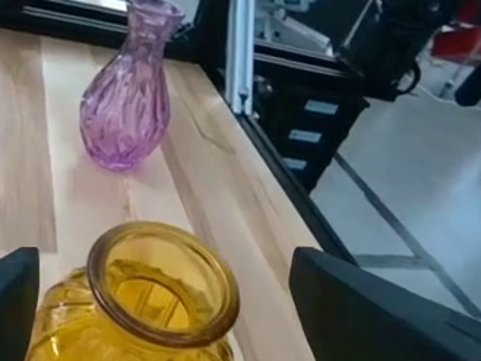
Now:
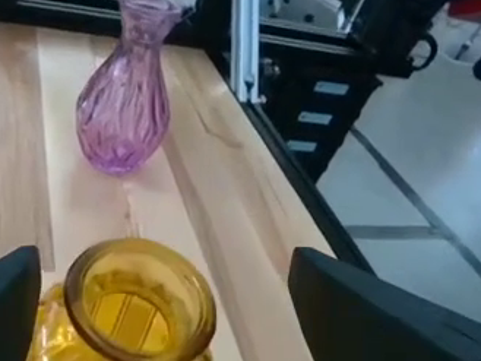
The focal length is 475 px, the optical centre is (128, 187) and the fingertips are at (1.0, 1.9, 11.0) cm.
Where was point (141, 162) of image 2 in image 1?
[141, 160]
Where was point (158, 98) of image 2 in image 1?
[160, 98]
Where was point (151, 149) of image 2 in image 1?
[151, 146]
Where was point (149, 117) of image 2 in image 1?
[151, 115]
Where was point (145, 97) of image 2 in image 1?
[147, 96]
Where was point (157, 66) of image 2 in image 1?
[159, 67]
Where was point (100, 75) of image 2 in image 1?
[104, 73]
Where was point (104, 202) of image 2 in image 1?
[105, 195]
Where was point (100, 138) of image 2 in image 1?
[103, 133]
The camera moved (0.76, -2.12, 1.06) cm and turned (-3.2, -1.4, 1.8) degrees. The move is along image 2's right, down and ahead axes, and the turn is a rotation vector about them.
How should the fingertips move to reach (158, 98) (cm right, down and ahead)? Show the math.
In image 1: (160, 98)
Lens distortion: small
With the camera's turn undone = (160, 98) rotated by (3.2, 1.4, -1.8) degrees = (169, 69)
Parallax in y = 69 - 98 = -29 px
Pixels from centre = 69 - 187 = -118 px
Depth = (focal length · move down - pixels from centre · move ahead) / parallax = (475 · (-2.12) - (-118) · 1.06) / (-29) = (-1007 - (-125.08)) / (-29) = -881.92 / (-29) = 30.4 cm
Right of the camera = (x - centre x) · depth / focal length = (158 - 128) · 30.4 / 475 = 1.9 cm
Down from the camera = (y - centre y) · depth / focal length = (98 - 187) · 30.4 / 475 = -5.7 cm
Offset = (right, down, depth) - fingertips = (1.9, -5.7, 30.4) - (1.0, 1.9, 11.0) = (0.9, -7.6, 19.4) cm
Between the fingers? no
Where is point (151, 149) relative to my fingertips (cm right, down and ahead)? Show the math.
In image 1: (151, 146)
Lens distortion: small
With the camera's turn undone = (151, 146) rotated by (3.2, 1.4, -1.8) degrees = (161, 118)
Parallax in y = 118 - 149 = -31 px
Pixels from centre = 118 - 187 = -69 px
Depth = (focal length · move down - pixels from centre · move ahead) / parallax = (475 · (-2.12) - (-69) · 1.06) / (-31) = (-1007 - (-73.14)) / (-31) = -933.86 / (-31) = 30.1 cm
Right of the camera = (x - centre x) · depth / focal length = (151 - 128) · 30.1 / 475 = 1.5 cm
Down from the camera = (y - centre y) · depth / focal length = (149 - 187) · 30.1 / 475 = -2.4 cm
Offset = (right, down, depth) - fingertips = (1.5, -2.4, 30.1) - (1.0, 1.9, 11.0) = (0.5, -4.3, 19.1) cm
Between the fingers? no
